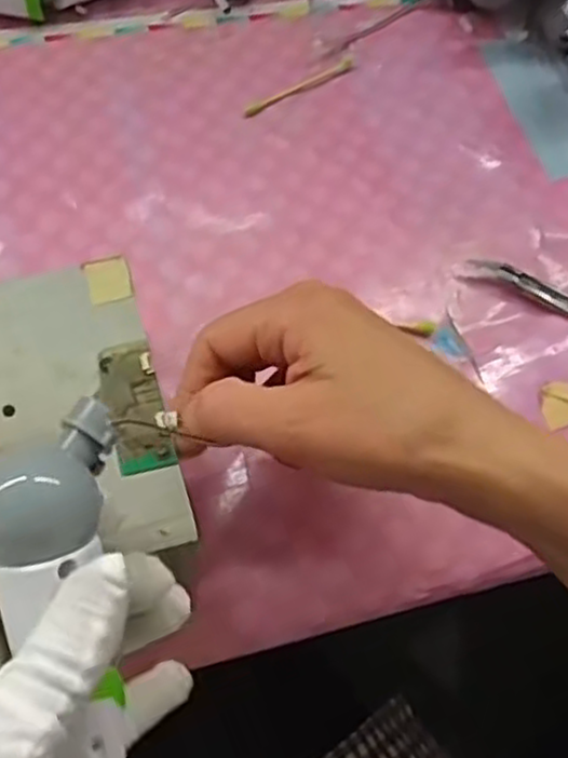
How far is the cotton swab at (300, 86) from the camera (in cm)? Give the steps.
Edge pixels: (244, 116), (353, 61)
Physical span ≈ 6.8 cm
Span in the image = √((353 - 244)² + (116 - 61)²) = 122 px
Focal length ≈ 810 px
Depth = focal length · physical span / span in the image = 810 · 6.8 / 122 = 45.1 cm
